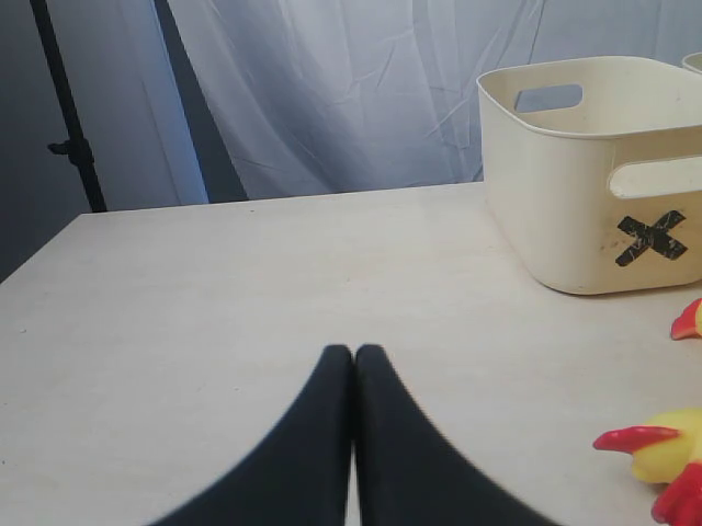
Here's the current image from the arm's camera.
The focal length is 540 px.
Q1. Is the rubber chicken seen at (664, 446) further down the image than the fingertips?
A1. Yes.

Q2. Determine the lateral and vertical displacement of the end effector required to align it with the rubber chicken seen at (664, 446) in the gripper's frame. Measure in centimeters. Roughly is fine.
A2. Move the gripper 15 cm to the right and 12 cm down.

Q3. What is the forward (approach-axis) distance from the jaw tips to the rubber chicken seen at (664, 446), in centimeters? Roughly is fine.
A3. Approx. 11 cm.

